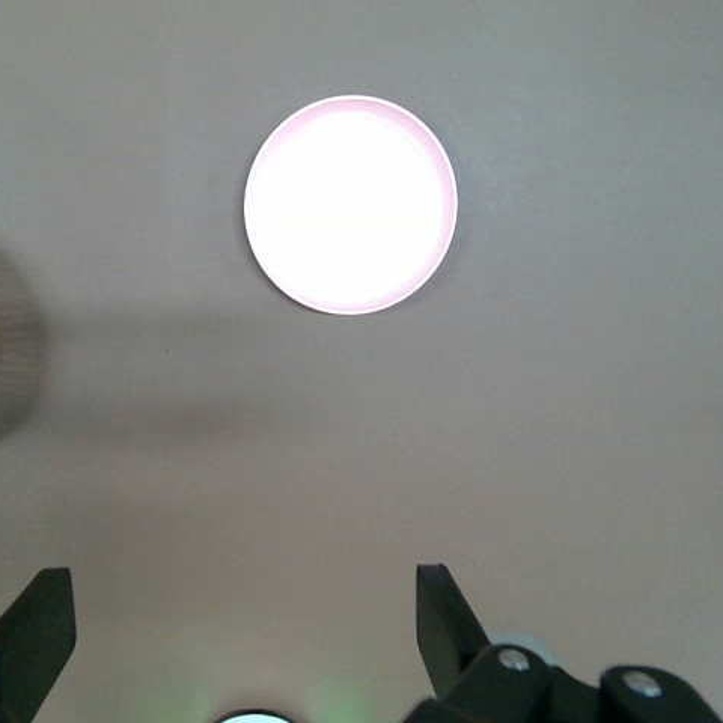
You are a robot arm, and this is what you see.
1. Is the gripper to the left of the pink plate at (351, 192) in the image? True or false?
true
2. in gripper frame, up/down to the pink plate, in inches?
The end-effector-frame vertical offset from the gripper line to the pink plate comes out to 6.9 inches up.
3. How far in the gripper's pointing direction does the pink plate lie beyond the fingertips, in inches?
Projected onto the approach axis, the distance from the fingertips to the pink plate comes to 16.0 inches.
